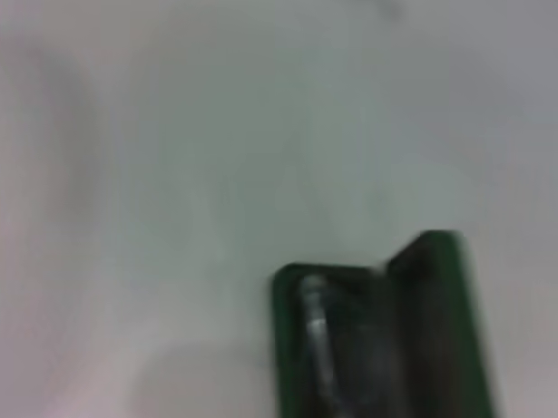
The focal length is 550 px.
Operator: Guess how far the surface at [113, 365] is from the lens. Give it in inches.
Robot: about 9.0 inches
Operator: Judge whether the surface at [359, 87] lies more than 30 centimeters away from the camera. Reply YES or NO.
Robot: YES
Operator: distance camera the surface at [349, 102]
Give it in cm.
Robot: about 35.2 centimeters
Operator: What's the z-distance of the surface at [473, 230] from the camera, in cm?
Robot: about 36.5 centimeters
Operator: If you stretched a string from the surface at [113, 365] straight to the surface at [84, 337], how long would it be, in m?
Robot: about 0.017 meters
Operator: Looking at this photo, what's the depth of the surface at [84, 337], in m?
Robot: about 0.228 meters
